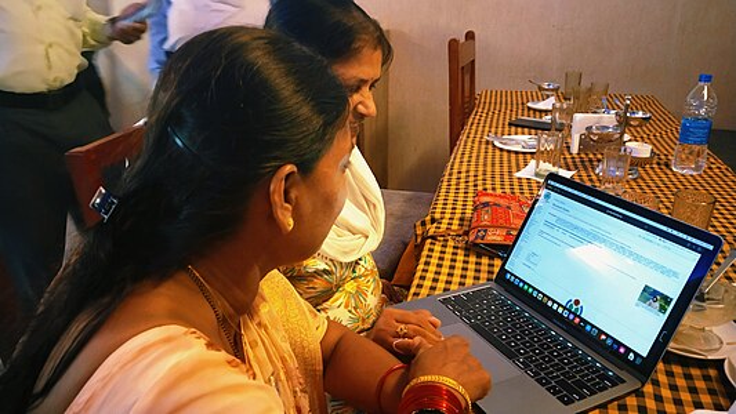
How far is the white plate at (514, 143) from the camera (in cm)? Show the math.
Edges: (486, 138), (537, 138)
Real span: about 17.2 cm
Span in the image = 537 - 486 = 51 px
Focal length: about 580 px
Distance from the camera = focal length * real span / span in the image = 580 * 17.2 / 51 = 195.6 cm
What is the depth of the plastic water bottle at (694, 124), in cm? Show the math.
Edges: (707, 73), (686, 174)
Real span: about 31.1 cm
Span in the image = sqrt((707 - 686)^2 + (174 - 73)^2) = 103 px
Distance from the camera = focal length * real span / span in the image = 580 * 31.1 / 103 = 175.1 cm
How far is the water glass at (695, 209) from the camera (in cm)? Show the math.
Edges: (673, 201), (713, 211)
Real span: about 9.0 cm
Span in the image = sqrt((713 - 673)^2 + (211 - 201)^2) = 41 px
Distance from the camera = focal length * real span / span in the image = 580 * 9.0 / 41 = 127.3 cm
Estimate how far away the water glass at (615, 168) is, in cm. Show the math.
Edges: (622, 145), (616, 195)
Real span: about 14.0 cm
Span in the image = sqrt((622 - 616)^2 + (195 - 145)^2) = 50 px
Distance from the camera = focal length * real span / span in the image = 580 * 14.0 / 50 = 162.4 cm
